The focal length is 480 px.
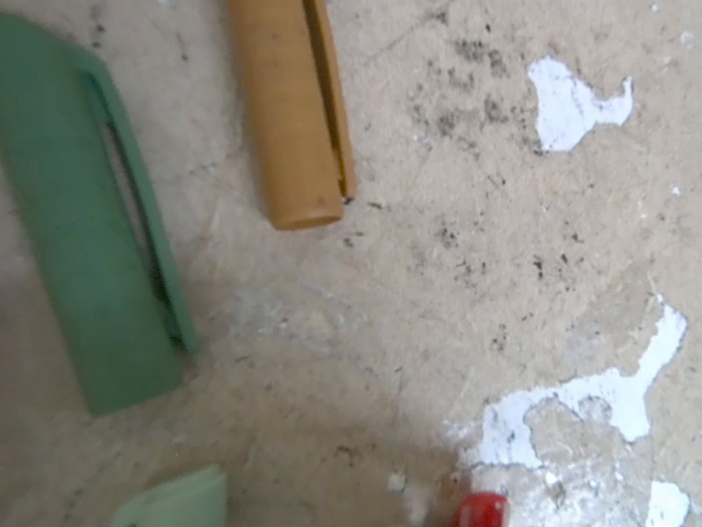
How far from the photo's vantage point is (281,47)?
9.1 centimetres

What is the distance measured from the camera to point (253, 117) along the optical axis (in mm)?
93

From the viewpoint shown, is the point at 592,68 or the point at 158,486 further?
the point at 592,68

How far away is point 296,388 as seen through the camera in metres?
0.097

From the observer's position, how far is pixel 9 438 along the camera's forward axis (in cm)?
9.1

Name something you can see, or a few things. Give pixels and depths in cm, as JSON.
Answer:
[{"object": "green cap", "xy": [81, 211], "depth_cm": 8.5}, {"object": "gold cap", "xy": [279, 55], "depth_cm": 9.1}, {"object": "worktop", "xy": [532, 323], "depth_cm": 10.3}]

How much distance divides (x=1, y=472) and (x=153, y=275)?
0.036 meters

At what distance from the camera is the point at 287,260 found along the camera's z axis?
0.323ft

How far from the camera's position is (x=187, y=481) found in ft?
0.281

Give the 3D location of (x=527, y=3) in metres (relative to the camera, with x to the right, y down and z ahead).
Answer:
(0.042, -0.057, 0.110)

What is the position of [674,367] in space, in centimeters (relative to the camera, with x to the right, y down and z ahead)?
(8.2, 2.5, 10.7)

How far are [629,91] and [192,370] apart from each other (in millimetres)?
115

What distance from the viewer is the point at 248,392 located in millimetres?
96

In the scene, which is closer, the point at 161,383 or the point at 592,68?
the point at 161,383

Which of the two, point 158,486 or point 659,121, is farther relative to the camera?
point 659,121

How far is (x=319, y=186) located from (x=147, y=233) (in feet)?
0.093

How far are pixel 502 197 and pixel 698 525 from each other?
0.094m

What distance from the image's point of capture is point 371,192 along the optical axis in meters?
0.102
